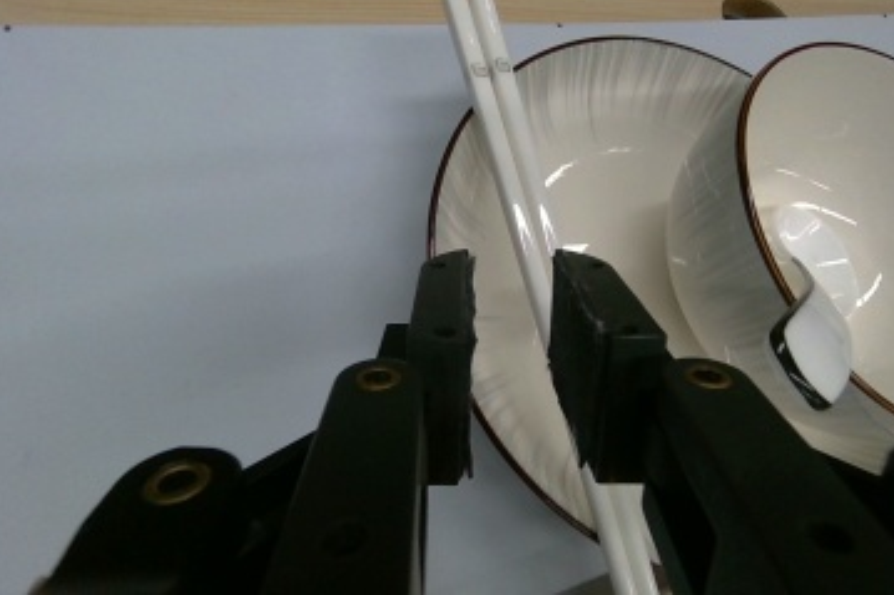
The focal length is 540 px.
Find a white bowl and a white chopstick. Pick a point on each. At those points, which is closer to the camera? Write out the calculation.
White bowl: at (847, 150), depth ≈ 17.6 cm
White chopstick: at (521, 195), depth ≈ 15.1 cm
Depths: 15.1 < 17.6
Closer to the camera: white chopstick
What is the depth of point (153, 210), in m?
0.16
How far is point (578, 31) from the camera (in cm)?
23.7
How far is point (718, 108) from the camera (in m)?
0.21
